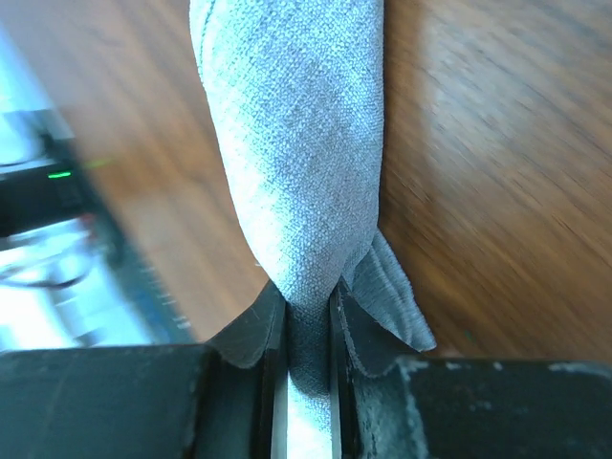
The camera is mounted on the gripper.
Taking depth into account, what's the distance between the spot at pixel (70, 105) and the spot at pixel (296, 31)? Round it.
0.36 m
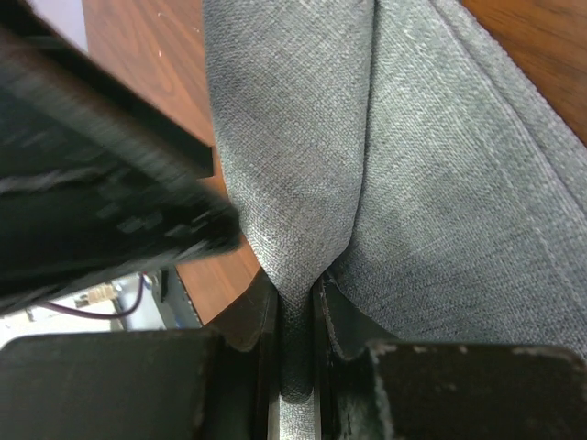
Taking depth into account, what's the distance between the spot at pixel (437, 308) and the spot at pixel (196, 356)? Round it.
0.09 m
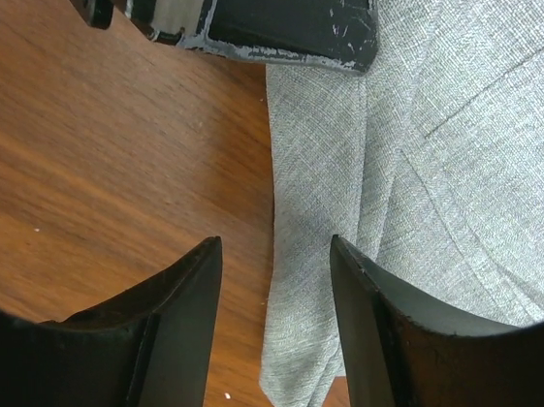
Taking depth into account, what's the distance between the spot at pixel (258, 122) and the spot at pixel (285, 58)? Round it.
0.06 m
